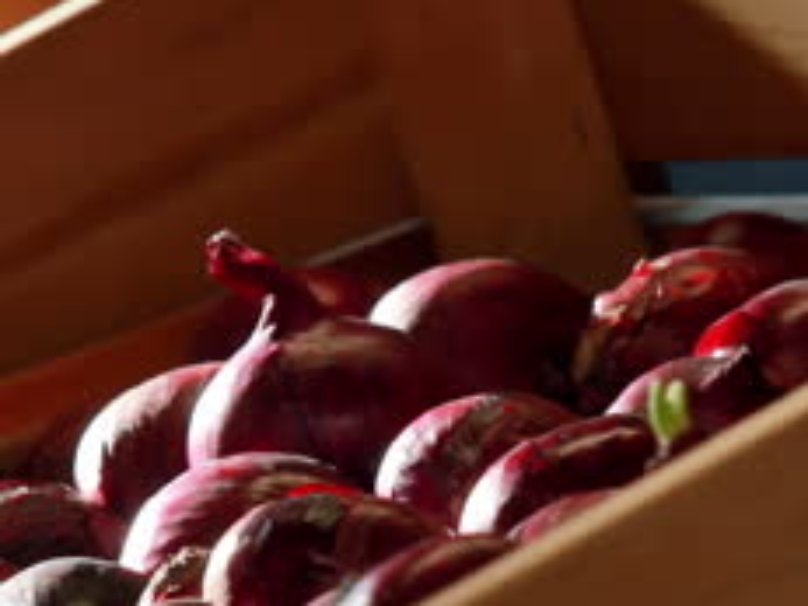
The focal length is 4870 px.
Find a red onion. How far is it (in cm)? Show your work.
Pixel: (313, 394)
Opposite edges: (194, 415), (424, 376)
Size in the image = √((424 - 194)² + (415 - 376)²) = 233 px
Physical size ≈ 7.0 cm
Distance = focal length · physical size / size in the image = 4870 · 7.0 / 233 = 146.3 cm
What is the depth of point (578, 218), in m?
1.663
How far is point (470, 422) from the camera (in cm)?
136.8
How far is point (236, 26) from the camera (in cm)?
171.6
